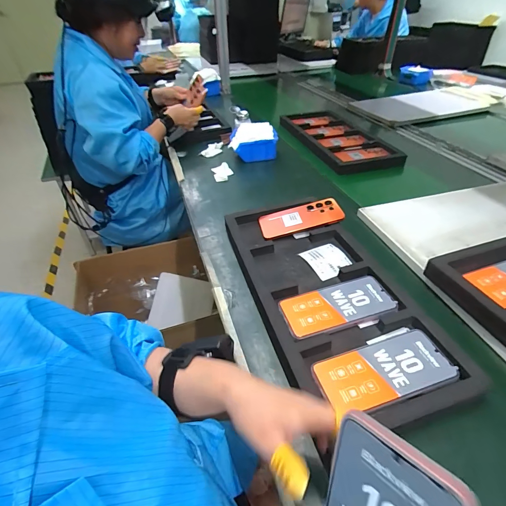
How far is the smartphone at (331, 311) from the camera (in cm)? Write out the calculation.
Edge pixels: (285, 322), (388, 293)
Physical size across the view: about 16.8 cm
Apparent size = sqrt((388 - 285)^2 + (322 - 293)^2) = 107 px
Focal length: about 310 px
Depth = focal length * physical size / apparent size = 310 * 16.8 / 107 = 48.7 cm
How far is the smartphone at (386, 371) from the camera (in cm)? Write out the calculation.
Edge pixels: (323, 394), (439, 350)
Physical size across the view: about 16.0 cm
Apparent size = sqrt((439 - 323)^2 + (394 - 350)^2) = 124 px
Depth = focal length * physical size / apparent size = 310 * 16.0 / 124 = 40.0 cm
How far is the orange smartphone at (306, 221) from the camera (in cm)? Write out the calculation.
Edge pixels: (260, 229), (341, 208)
Physical size across the view: about 17.7 cm
Apparent size = sqrt((341 - 260)^2 + (229 - 208)^2) = 84 px
Depth = focal length * physical size / apparent size = 310 * 17.7 / 84 = 65.3 cm
